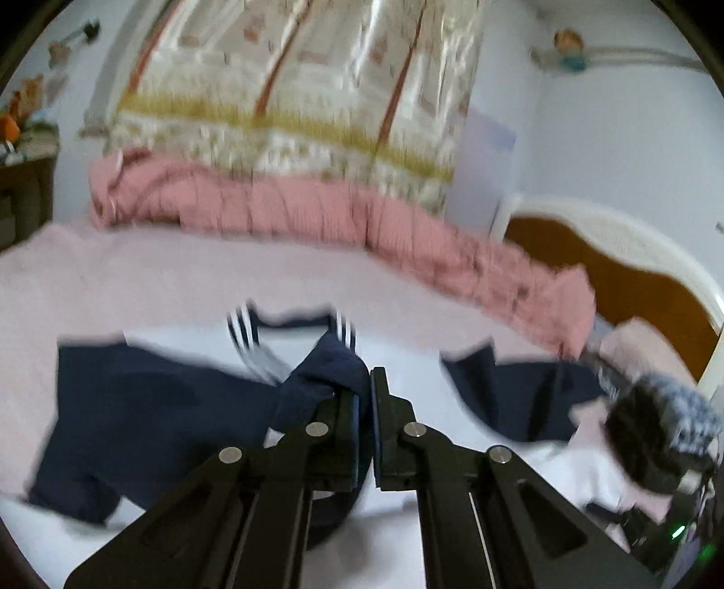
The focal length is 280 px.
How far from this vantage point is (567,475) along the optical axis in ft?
0.725

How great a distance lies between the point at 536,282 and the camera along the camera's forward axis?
0.721 meters

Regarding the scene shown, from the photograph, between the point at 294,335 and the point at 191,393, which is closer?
the point at 191,393

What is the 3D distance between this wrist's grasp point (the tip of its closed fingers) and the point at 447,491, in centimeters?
8.5

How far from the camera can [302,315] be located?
0.426m

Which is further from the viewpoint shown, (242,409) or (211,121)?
(211,121)

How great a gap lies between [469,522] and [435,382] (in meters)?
0.355

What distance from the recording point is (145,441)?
0.140 metres

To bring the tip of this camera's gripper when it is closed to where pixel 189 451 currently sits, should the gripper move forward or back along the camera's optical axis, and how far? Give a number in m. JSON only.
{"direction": "forward", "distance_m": 0.025}

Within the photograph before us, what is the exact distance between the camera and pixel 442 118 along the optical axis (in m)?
1.008

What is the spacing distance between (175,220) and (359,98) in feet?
2.467

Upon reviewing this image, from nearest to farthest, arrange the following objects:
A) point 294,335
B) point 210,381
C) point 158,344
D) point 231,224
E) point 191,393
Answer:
1. point 191,393
2. point 210,381
3. point 158,344
4. point 294,335
5. point 231,224

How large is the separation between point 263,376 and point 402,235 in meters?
0.652

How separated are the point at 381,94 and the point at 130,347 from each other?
112.7cm

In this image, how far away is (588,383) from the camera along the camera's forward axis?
44.6 cm

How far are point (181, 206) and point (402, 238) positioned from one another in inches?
25.41

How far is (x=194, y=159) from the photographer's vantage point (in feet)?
2.382

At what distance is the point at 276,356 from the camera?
12.89 inches

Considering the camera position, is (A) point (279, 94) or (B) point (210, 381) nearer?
(B) point (210, 381)

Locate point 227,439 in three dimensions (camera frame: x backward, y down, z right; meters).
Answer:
(-0.183, 0.108, -0.105)

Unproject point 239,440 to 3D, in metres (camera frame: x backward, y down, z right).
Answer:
(-0.188, 0.109, -0.096)

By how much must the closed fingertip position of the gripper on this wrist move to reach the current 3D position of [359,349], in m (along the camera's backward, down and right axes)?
(-0.262, 0.031, -0.001)

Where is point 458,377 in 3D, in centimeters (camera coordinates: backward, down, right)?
(-39.1, 11.3, 14.8)

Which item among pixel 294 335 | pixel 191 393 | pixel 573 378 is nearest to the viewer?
pixel 191 393

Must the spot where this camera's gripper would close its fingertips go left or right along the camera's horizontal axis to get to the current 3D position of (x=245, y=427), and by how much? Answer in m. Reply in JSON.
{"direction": "left", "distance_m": 0.096}

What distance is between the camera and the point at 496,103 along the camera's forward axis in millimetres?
1079
